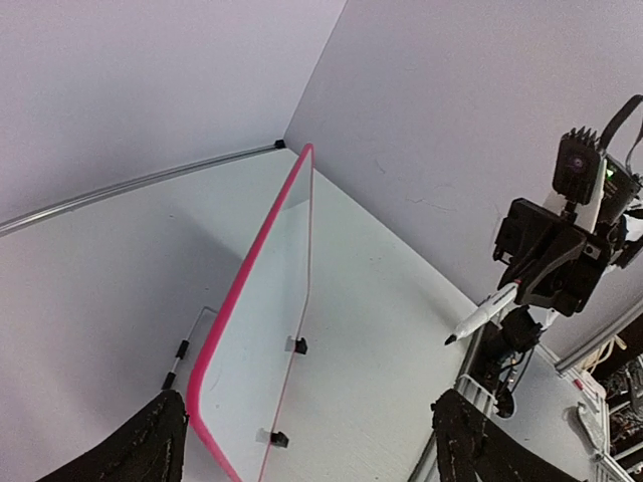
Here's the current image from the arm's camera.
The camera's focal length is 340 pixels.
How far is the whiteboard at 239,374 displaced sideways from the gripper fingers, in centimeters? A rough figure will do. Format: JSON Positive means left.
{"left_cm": 5}
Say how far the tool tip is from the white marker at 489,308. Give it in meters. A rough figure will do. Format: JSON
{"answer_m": 0.13}
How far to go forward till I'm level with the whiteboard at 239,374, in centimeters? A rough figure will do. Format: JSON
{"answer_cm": 10}
